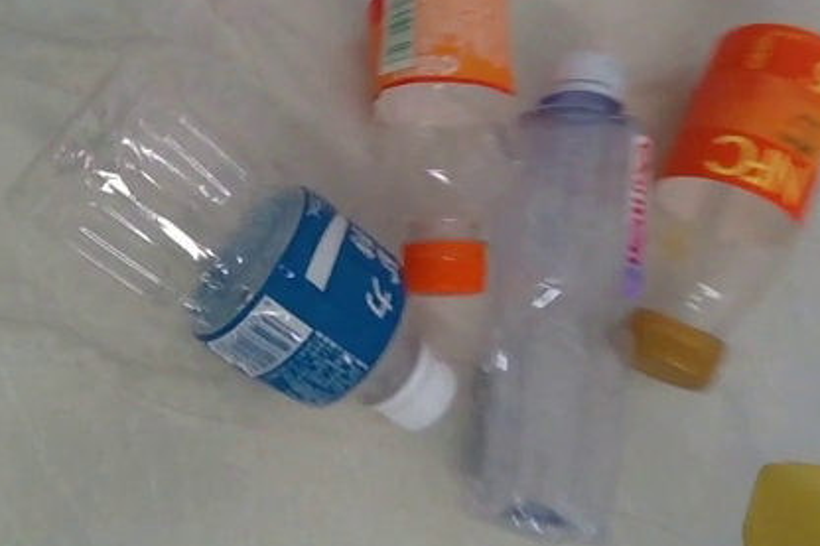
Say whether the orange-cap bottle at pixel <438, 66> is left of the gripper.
nope

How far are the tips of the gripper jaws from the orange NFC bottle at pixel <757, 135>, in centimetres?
26.8

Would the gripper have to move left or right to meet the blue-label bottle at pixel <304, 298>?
left

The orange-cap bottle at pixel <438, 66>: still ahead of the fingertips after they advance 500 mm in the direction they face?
nope

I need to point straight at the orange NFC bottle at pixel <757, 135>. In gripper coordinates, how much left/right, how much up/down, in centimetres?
right: 15.8, then down: 3.1

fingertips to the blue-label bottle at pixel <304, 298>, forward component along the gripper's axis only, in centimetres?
12.8

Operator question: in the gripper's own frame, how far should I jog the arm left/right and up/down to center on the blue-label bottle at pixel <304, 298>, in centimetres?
left: 1.4, then down: 5.1

